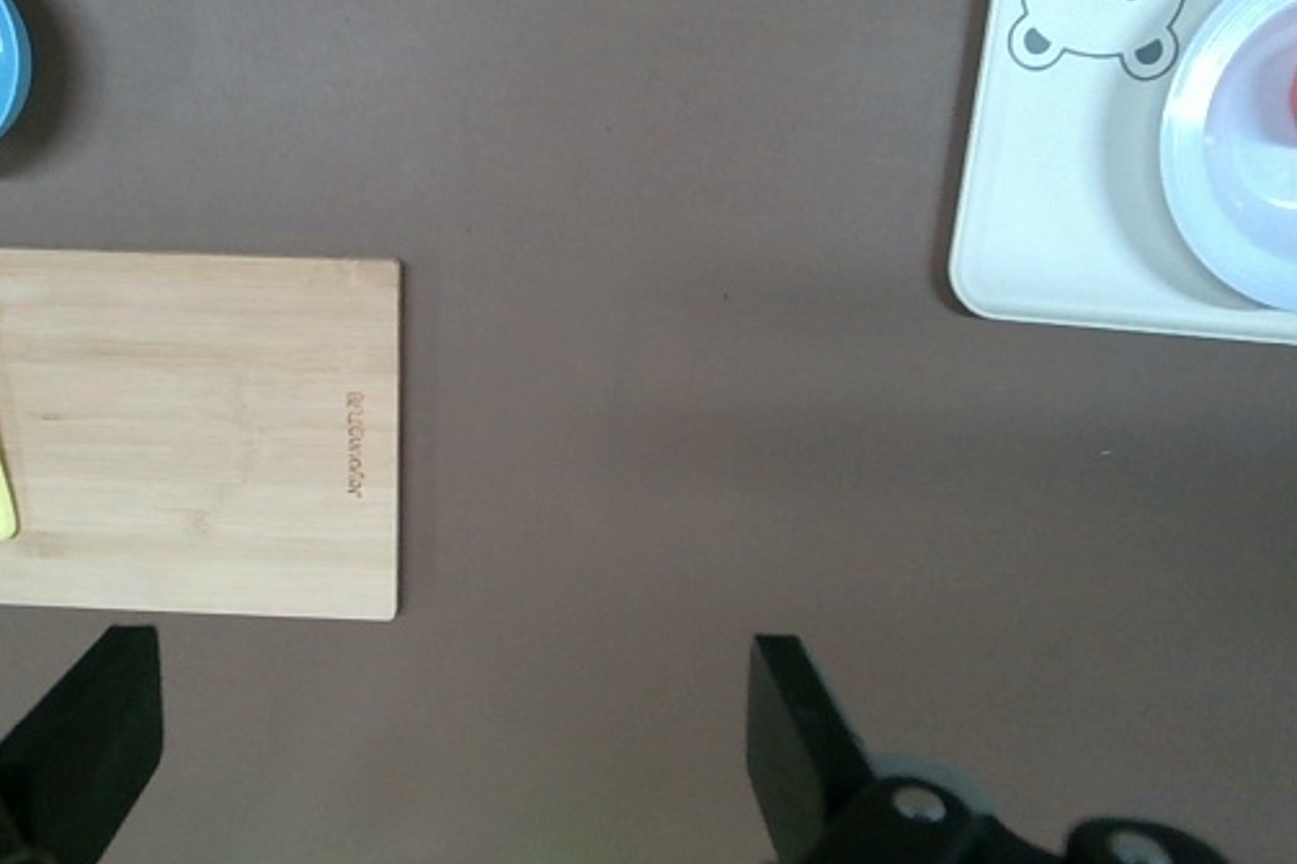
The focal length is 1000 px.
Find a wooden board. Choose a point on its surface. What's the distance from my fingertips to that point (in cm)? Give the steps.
Where the fingertips would meet: pixel (455, 690), depth ≈ 16.4 cm
Wooden board: pixel (197, 406), depth ≈ 63.5 cm
Ahead = object depth − fingertip depth = 63.5 − 16.4 = 47.1 cm
Right of the fingertips ≈ -19.4 cm
Down from the fingertips ≈ -0.3 cm
Distance = √(ahead² + right² + down²) = √(47.1² + (-19.4)² + (-0.3)²) = 50.9 cm
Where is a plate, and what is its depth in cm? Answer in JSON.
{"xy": [1246, 174], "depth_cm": 61.6}
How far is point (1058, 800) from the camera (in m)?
0.689
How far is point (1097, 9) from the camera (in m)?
0.601
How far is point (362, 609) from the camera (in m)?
0.658
